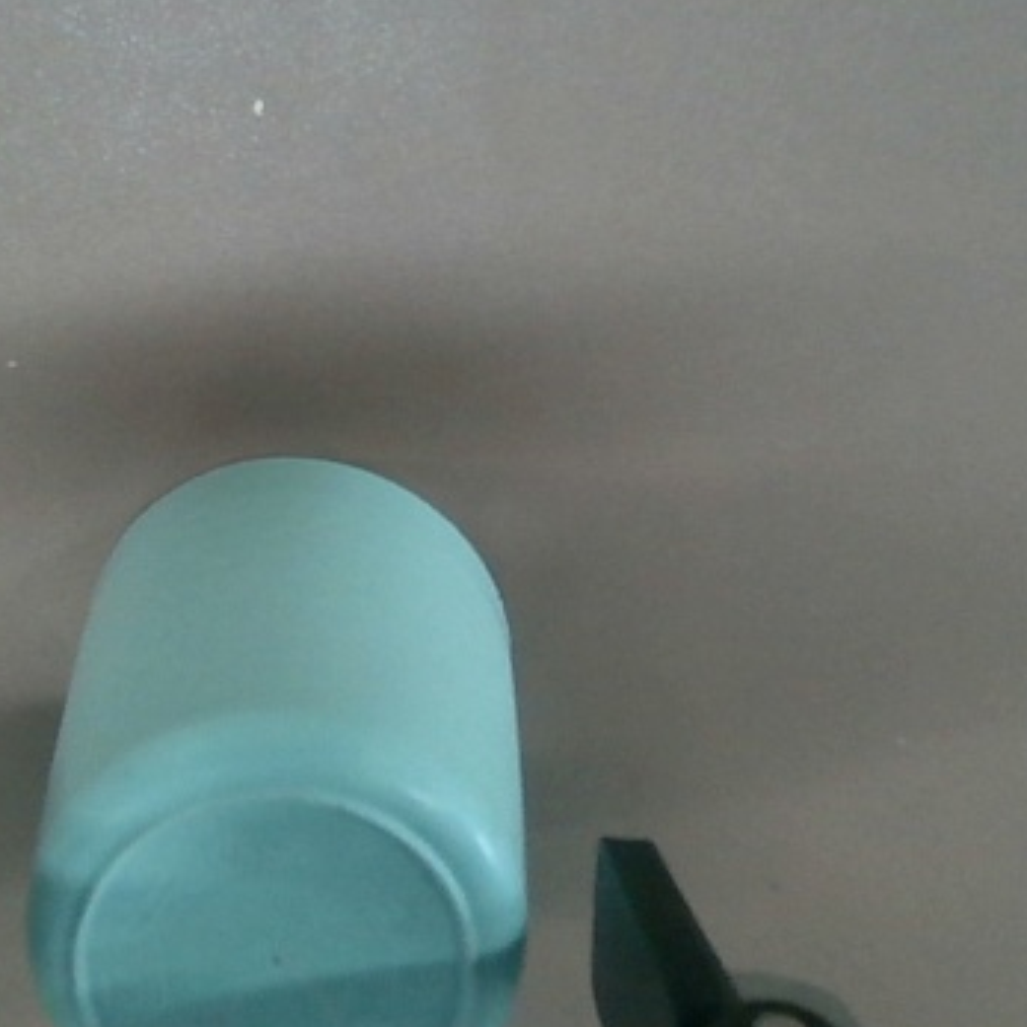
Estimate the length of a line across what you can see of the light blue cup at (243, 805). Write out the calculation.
True size ≈ 5.4 cm
Endpoints: (48, 805), (519, 805)
Apparent size = 519 - 48 = 471 px
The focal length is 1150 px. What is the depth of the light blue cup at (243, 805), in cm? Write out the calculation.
Distance = focal length * true size / apparent size = 1150 * 5.4 / 471 = 13.2 cm
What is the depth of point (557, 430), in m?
0.19
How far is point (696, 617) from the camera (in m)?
0.20
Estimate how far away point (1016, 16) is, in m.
0.18
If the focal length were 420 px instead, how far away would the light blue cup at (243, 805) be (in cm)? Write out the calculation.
Distance = focal length * true size / apparent size = 420 * 5.4 / 471 = 4.8 cm
